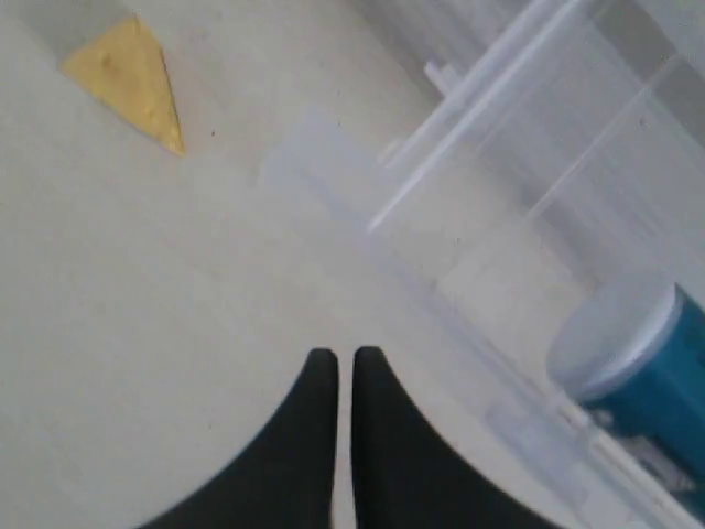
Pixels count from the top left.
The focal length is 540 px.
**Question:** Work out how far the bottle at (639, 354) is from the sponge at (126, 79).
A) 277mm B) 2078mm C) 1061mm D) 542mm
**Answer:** A

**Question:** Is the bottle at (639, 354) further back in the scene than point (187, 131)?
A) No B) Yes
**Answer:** A

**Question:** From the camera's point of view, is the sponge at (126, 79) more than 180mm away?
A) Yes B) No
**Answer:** A

